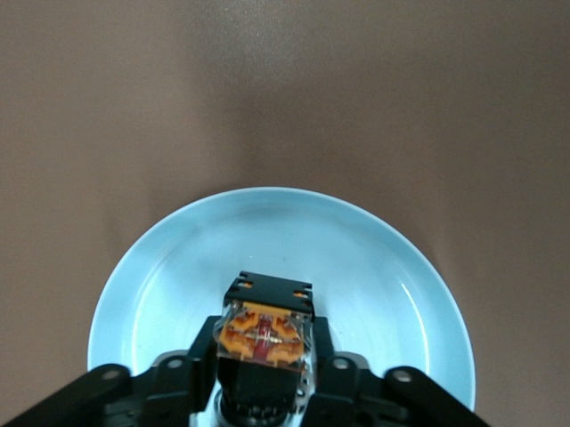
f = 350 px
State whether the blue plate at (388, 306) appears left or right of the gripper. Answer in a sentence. With respect to the fingers, the blue plate at (388, 306) is located on the right.
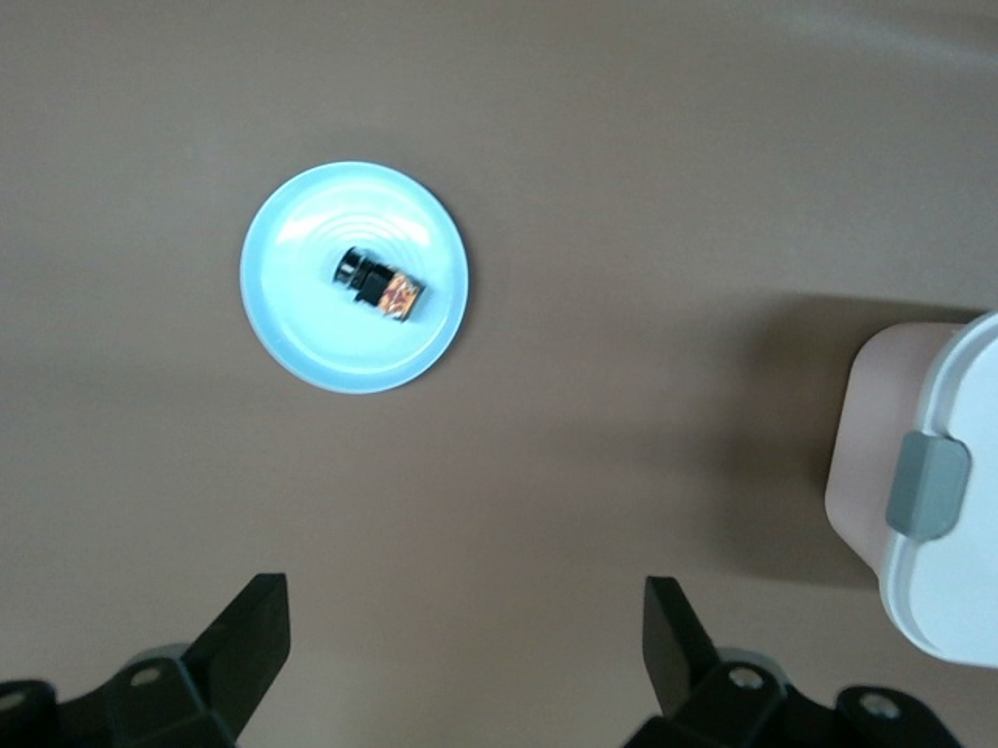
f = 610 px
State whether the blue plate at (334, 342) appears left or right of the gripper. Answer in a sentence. With respect to the fingers, the blue plate at (334, 342) is located on the left.
